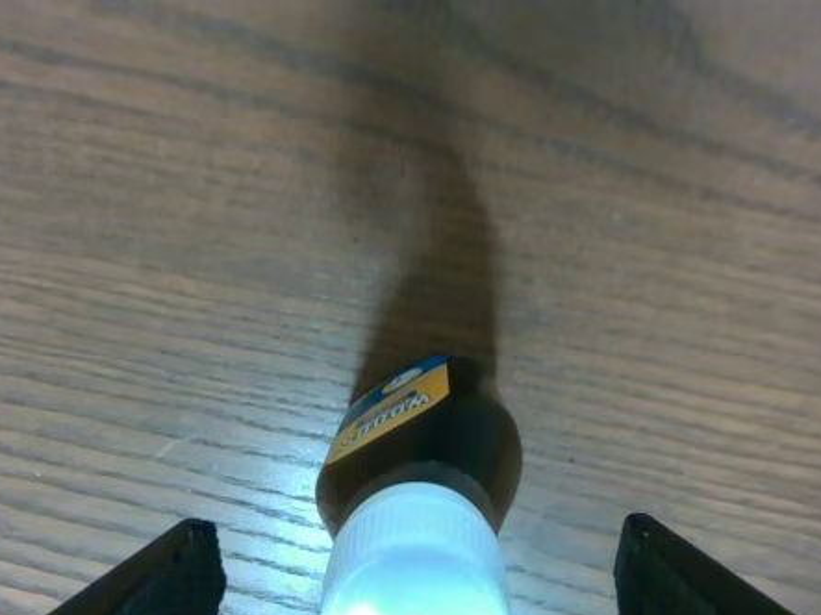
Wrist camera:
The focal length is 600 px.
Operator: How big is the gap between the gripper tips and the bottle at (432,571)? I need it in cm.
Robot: The fingertips are 0.7 cm from the bottle at (432,571).
